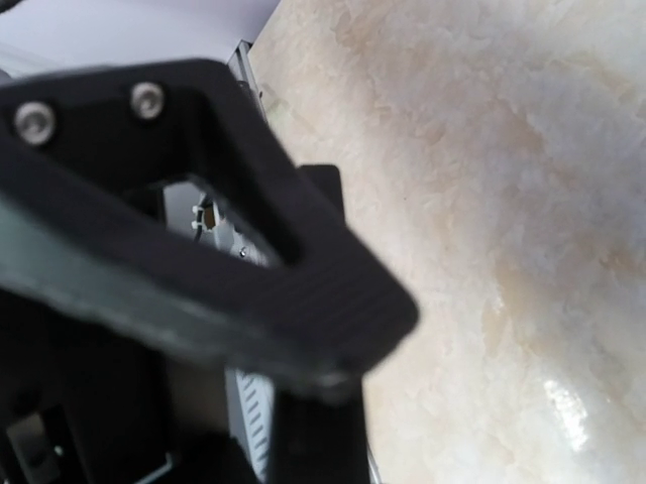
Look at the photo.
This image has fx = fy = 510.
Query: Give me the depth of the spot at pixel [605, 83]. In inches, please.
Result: 9.1 inches
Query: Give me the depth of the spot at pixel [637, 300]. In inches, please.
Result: 7.7 inches
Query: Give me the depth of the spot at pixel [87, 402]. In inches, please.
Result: 4.7 inches
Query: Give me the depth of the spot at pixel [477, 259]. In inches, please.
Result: 10.7 inches
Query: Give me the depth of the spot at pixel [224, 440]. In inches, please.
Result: 6.2 inches
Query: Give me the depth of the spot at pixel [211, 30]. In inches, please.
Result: 26.4 inches
